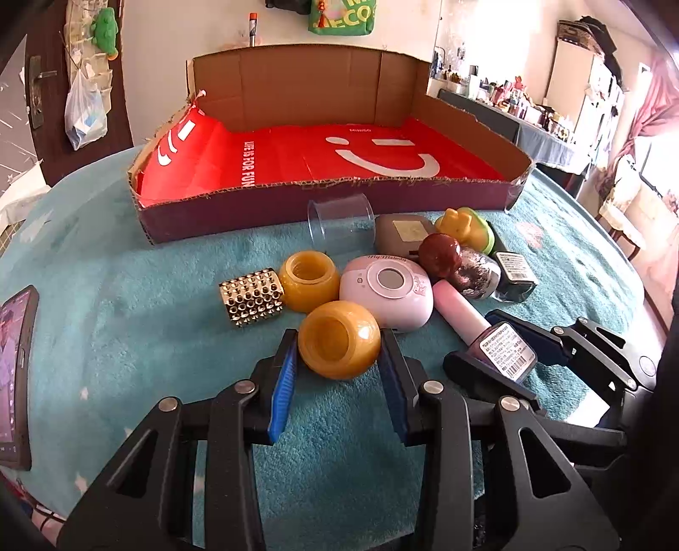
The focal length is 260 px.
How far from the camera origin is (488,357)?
0.353ft

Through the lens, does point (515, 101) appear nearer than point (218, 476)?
No

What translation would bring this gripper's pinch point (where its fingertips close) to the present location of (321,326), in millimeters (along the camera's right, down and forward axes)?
(-7, -12, -24)

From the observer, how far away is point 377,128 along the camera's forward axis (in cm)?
38.7

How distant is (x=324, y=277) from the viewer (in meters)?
0.141

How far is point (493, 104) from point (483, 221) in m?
1.804

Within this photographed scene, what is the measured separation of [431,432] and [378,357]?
4.6 centimetres

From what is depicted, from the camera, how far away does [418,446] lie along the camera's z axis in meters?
0.096

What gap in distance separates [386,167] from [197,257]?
0.716ft

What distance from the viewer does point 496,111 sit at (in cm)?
99.9

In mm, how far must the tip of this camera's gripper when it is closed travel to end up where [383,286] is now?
36

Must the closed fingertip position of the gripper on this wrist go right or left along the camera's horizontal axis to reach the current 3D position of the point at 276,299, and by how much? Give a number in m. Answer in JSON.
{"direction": "left", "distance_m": 0.030}

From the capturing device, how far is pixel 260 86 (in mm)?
301

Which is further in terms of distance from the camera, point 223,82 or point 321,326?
point 223,82

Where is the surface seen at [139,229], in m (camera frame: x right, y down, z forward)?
(-0.174, -0.037, 0.180)

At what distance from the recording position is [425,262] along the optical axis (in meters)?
0.145

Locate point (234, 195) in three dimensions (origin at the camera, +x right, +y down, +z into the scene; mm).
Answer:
(-66, -48, 153)

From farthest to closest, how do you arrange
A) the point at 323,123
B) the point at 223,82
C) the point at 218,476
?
1. the point at 323,123
2. the point at 223,82
3. the point at 218,476

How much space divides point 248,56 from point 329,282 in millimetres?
354

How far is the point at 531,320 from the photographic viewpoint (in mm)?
149

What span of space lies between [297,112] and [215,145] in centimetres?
15.0

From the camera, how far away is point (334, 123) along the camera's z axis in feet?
1.236

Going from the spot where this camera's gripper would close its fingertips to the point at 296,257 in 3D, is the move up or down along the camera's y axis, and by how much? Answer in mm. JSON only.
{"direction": "up", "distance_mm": 43}

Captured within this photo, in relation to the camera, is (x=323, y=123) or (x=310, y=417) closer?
(x=310, y=417)

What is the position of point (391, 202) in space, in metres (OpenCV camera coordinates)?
(0.042, -0.054, 0.200)

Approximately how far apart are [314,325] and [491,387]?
8.5cm

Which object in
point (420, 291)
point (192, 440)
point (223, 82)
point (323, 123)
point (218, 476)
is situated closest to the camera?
point (218, 476)
